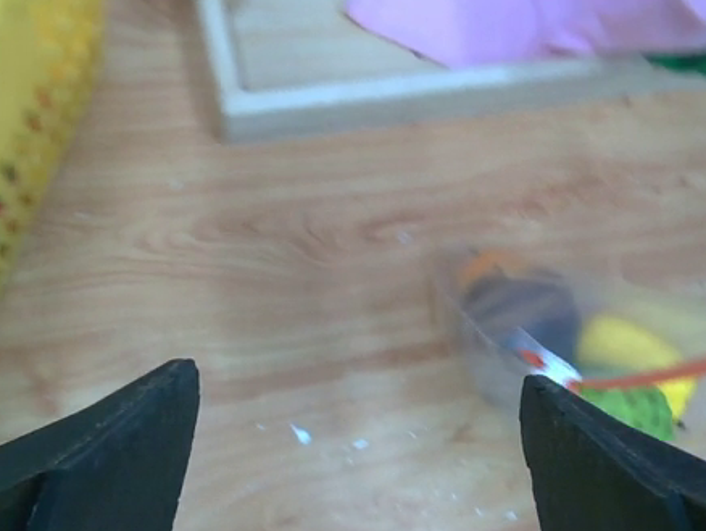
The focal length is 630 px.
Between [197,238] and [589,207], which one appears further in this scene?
[589,207]

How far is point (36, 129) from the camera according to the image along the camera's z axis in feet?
1.138

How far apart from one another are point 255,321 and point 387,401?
0.109 m

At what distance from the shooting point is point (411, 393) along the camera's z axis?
0.449 metres

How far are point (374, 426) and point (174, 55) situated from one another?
0.979 feet

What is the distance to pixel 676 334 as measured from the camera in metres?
0.506

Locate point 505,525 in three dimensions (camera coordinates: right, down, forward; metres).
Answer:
(0.111, 0.189, 0.445)

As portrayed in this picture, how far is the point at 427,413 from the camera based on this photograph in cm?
44.8

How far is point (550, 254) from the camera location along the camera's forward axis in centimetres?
49.5

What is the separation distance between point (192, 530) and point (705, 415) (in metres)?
0.407

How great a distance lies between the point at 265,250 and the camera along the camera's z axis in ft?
1.458

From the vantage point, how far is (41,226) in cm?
41.5

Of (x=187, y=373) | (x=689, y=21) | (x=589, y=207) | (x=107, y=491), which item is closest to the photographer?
(x=107, y=491)

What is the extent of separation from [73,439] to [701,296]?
54.1 centimetres

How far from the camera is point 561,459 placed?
117 millimetres

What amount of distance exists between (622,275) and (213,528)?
14.40 inches

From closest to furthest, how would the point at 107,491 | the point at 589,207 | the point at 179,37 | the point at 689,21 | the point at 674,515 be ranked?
the point at 674,515 → the point at 107,491 → the point at 689,21 → the point at 179,37 → the point at 589,207

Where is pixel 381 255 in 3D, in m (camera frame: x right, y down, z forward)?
(0.021, -0.007, 0.463)

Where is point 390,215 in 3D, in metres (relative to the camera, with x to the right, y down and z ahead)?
(0.028, -0.036, 0.470)

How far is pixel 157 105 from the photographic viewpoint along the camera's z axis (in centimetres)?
44.6

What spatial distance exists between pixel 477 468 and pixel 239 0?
0.382 metres

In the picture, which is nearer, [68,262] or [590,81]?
[68,262]

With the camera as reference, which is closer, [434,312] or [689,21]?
[689,21]
